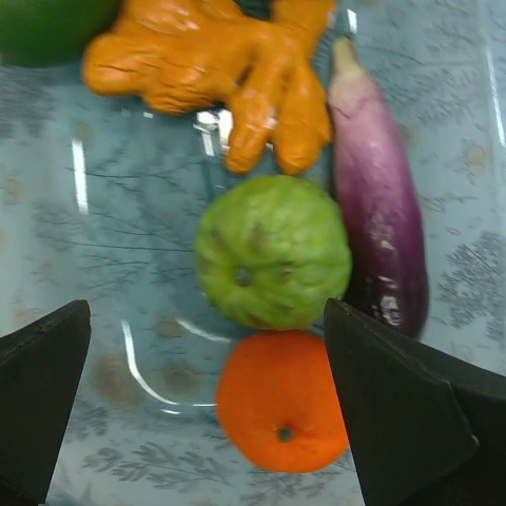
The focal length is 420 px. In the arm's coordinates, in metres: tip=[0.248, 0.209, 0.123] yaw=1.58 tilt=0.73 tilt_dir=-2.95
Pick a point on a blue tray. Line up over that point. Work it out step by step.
Blue tray: pixel (70, 194)
Where the gripper would land: (220, 287)
Error right in the image ≈ -0.107 m
Error up in the image ≈ 0.041 m
Image right, in the arm's axes = (cos(yaw), sin(yaw)) = (cos(1.58), sin(1.58)) = (-0.009, 1.000)
Image up, in the arm's axes = (-sin(yaw), cos(yaw)) = (-1.000, -0.009)
Move = error right · image right + error up · image up = -0.107 · (-0.009, 1.000) + 0.041 · (-1.000, -0.009) = (-0.040, -0.107) m
New position = tip + move = (0.248, 0.209) + (-0.040, -0.107) = (0.208, 0.102) m
Distance to move = √((-0.040)² + (-0.107)²) = 0.114 m
Lined up before the move (within 0.02 m)? 0.114 ≥ 0.02, so no
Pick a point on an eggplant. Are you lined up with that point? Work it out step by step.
Eggplant: pixel (376, 197)
Where the gripper would land: (220, 287)
Error right in the image ≈ 0.070 m
Error up in the image ≈ 0.040 m
Image right, in the arm's axes = (cos(yaw), sin(yaw)) = (cos(1.58), sin(1.58)) = (-0.009, 1.000)
Image up, in the arm's axes = (-sin(yaw), cos(yaw)) = (-1.000, -0.009)
Move = error right · image right + error up · image up = 0.070 · (-0.009, 1.000) + 0.040 · (-1.000, -0.009) = (-0.041, 0.070) m
New position = tip + move = (0.248, 0.209) + (-0.041, 0.070) = (0.207, 0.279) m
Distance to move = √((-0.041)² + 0.070²) = 0.081 m
Lined up (within 0.02 m)? 0.081 ≥ 0.02, so no
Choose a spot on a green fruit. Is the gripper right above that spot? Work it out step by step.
Green fruit: pixel (271, 250)
Where the gripper would land: (220, 287)
Error right in the image ≈ 0.022 m
Error up in the image ≈ 0.019 m
Image right, in the arm's axes = (cos(yaw), sin(yaw)) = (cos(1.58), sin(1.58)) = (-0.009, 1.000)
Image up, in the arm's axes = (-sin(yaw), cos(yaw)) = (-1.000, -0.009)
Move = error right · image right + error up · image up = 0.022 · (-0.009, 1.000) + 0.019 · (-1.000, -0.009) = (-0.019, 0.022) m
New position = tip + move = (0.248, 0.209) + (-0.019, 0.022) = (0.229, 0.231) m
Distance to move = √((-0.019)² + 0.022²) = 0.029 m
Lined up (within 0.02 m)? 0.029 ≥ 0.02, so no
